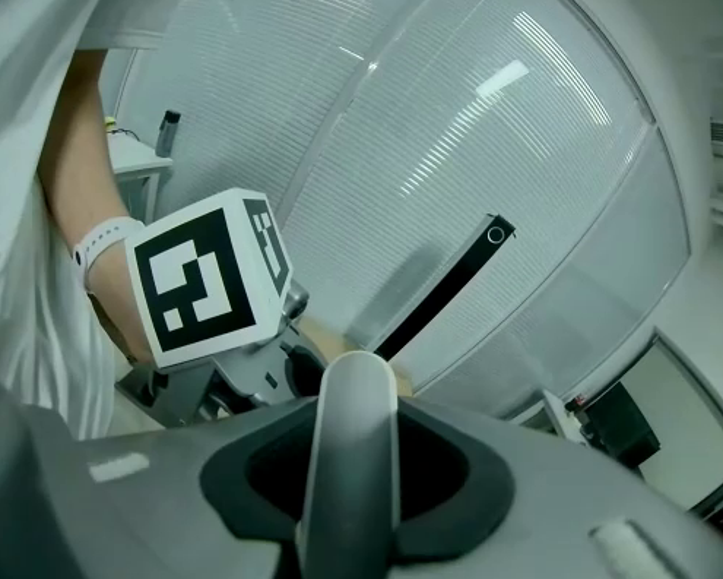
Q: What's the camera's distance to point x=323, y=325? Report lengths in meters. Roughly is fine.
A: 1.15 meters
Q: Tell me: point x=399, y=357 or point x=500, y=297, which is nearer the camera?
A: point x=500, y=297
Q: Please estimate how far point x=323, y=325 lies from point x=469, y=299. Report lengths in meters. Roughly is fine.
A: 0.75 meters
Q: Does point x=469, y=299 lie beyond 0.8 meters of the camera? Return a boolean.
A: true
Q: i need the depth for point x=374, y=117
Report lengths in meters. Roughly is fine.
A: 0.68 meters
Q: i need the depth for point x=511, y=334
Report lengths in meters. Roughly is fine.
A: 1.11 meters
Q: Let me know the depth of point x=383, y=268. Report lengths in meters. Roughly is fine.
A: 0.97 meters
